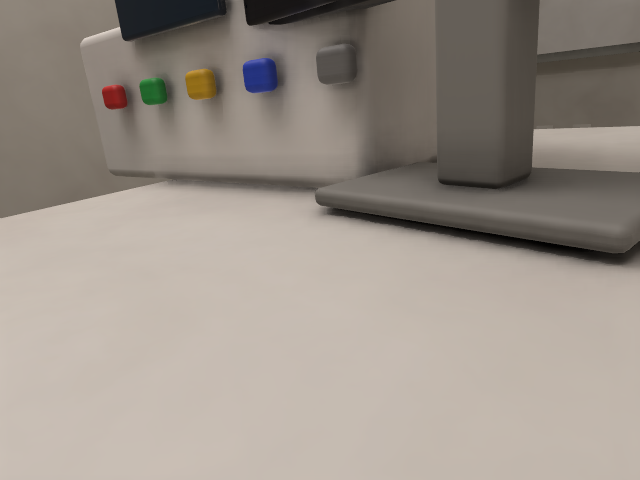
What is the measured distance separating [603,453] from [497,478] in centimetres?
2.8

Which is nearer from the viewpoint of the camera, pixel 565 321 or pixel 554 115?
pixel 565 321

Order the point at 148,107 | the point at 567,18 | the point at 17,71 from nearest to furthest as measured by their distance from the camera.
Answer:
the point at 148,107, the point at 17,71, the point at 567,18

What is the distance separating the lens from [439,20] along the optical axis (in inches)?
11.59

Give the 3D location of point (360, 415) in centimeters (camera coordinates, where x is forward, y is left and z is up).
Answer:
(13.2, -1.2, -5.1)

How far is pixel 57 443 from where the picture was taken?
0.133m

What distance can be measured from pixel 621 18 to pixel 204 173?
14.168ft

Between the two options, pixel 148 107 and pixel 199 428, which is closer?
pixel 199 428

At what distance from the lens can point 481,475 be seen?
0.355 ft

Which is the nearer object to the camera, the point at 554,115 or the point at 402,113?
the point at 402,113

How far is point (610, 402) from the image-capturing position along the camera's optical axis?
0.128 metres

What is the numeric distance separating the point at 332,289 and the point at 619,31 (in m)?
4.515

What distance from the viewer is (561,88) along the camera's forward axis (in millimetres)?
4304

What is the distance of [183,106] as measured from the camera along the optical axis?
54.3 centimetres

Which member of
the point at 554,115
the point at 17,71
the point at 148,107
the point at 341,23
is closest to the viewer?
the point at 341,23

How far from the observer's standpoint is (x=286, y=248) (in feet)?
0.944

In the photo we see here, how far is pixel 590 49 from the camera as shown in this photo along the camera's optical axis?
3825 millimetres

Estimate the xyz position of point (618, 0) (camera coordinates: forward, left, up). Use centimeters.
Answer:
(360.2, -235.7, 189.1)

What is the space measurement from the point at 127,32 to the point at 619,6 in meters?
4.328

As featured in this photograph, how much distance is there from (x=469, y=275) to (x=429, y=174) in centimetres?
17.1

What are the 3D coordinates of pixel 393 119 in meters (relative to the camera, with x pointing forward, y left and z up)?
(0.434, -0.070, 0.115)

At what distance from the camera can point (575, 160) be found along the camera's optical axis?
48.4 centimetres

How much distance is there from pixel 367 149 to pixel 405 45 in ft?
0.374
